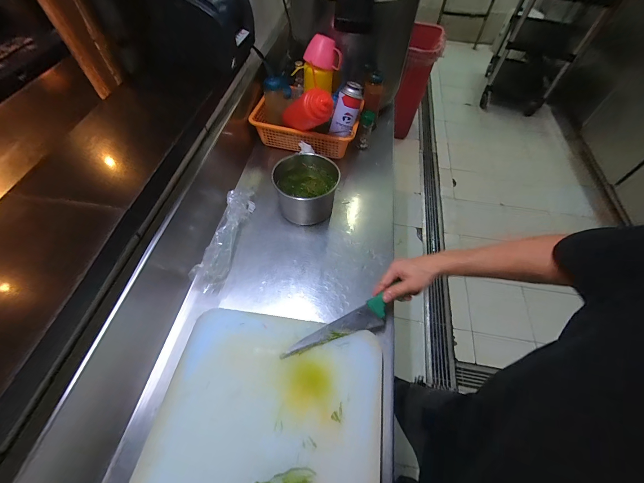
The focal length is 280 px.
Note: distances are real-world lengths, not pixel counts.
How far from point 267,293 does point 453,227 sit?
148.8 centimetres

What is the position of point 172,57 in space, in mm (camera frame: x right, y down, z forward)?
(-347, -425, 656)

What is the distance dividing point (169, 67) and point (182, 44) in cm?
8.6

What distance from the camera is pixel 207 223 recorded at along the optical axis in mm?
668

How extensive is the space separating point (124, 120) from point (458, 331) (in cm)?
156.4

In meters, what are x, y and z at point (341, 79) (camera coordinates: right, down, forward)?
(0.050, -0.424, 0.744)

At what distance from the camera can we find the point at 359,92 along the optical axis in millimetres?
726

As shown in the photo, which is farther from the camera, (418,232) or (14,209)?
(418,232)

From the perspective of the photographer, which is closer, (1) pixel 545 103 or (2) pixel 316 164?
(2) pixel 316 164

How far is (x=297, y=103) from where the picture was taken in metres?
0.674

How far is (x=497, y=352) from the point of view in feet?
4.338

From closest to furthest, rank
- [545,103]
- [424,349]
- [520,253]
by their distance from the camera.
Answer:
[520,253]
[424,349]
[545,103]

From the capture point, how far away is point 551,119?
1918mm

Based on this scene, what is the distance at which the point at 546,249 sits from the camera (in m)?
0.426

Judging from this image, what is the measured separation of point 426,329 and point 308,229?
1.001 metres

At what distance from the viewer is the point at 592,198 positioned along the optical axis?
1.621 metres

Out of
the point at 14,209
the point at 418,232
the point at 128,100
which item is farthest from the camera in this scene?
the point at 418,232

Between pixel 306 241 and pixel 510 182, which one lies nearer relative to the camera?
pixel 306 241

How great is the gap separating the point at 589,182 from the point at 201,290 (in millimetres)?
2131

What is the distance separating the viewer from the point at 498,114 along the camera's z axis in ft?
6.819

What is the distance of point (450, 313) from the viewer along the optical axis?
1.389 m

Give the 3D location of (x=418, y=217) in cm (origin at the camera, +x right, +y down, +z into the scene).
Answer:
(59.3, -14.4, 173.8)

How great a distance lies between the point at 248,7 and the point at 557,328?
163.6 cm
